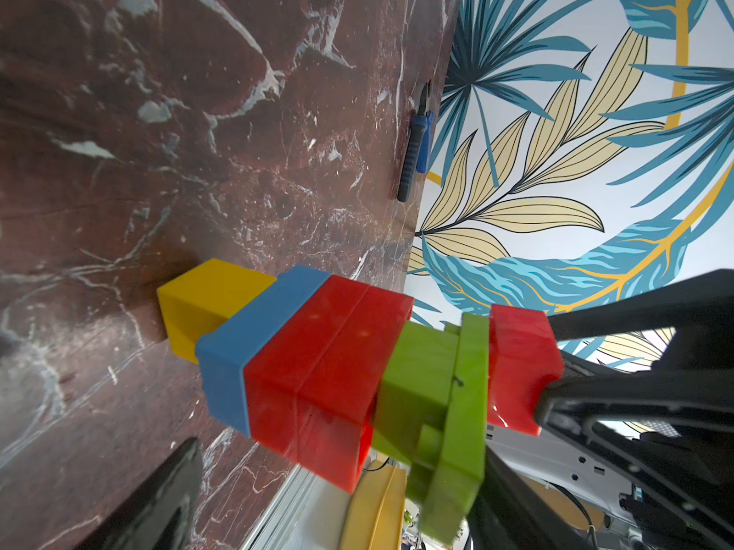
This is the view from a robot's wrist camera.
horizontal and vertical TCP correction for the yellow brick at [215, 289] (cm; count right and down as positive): [-4.8, -2.4]
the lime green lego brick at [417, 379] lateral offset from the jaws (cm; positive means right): +2.6
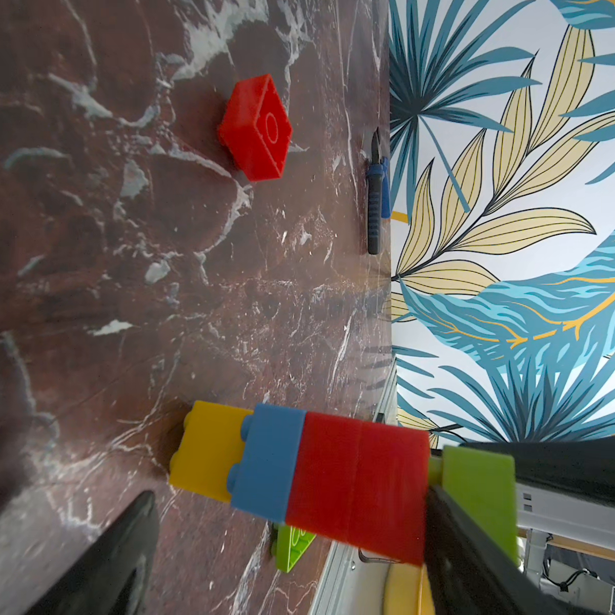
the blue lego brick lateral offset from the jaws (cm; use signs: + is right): -0.9
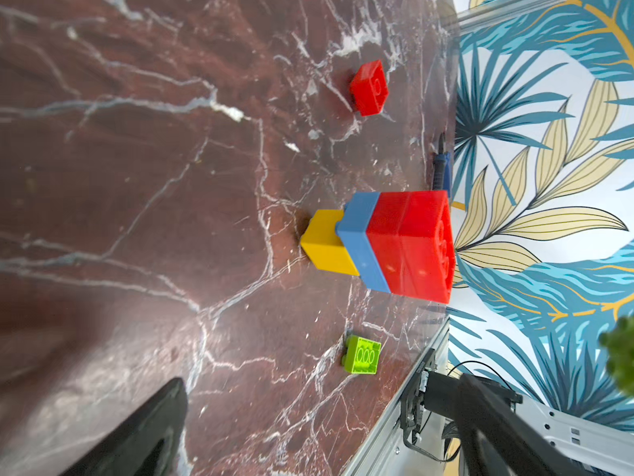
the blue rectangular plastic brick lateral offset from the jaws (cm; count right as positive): +1.9
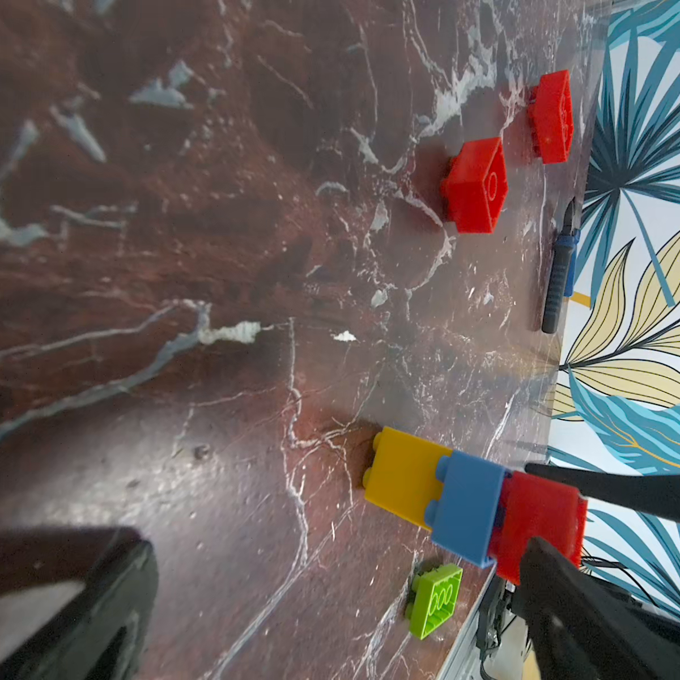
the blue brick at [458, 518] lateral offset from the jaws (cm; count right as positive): +4.2
